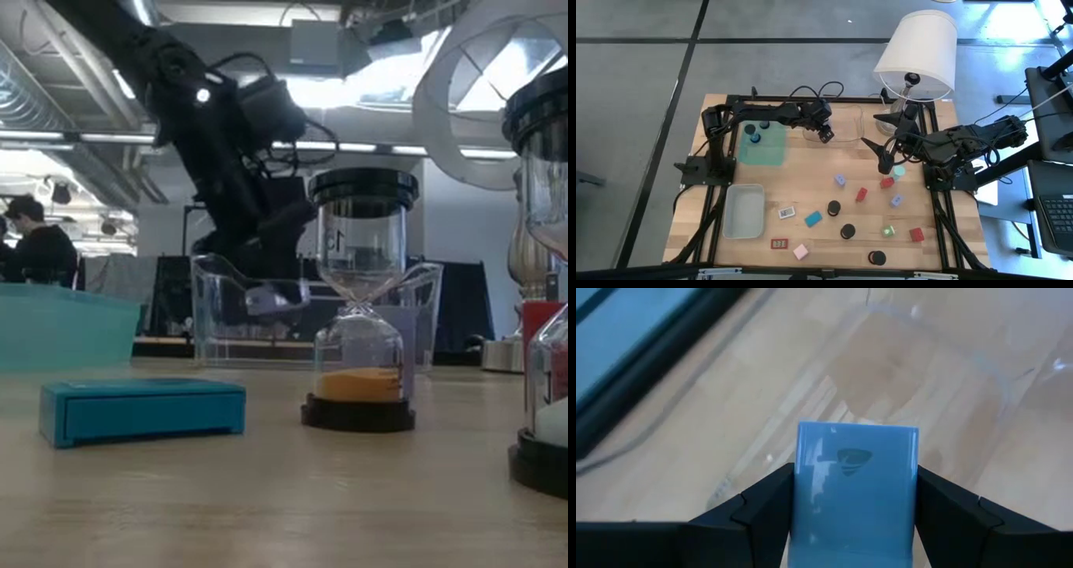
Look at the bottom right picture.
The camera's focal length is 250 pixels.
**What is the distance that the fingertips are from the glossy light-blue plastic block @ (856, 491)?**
It's 2.0 cm.

